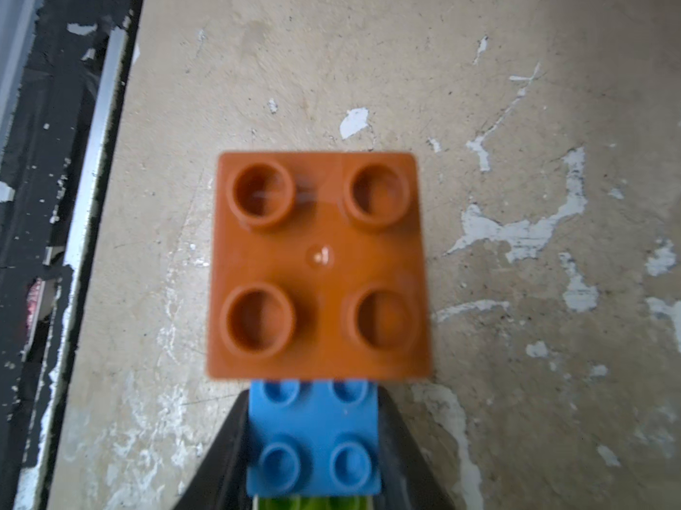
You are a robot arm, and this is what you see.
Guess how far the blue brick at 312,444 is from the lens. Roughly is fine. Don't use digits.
three inches
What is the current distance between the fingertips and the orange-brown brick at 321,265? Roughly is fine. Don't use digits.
two inches
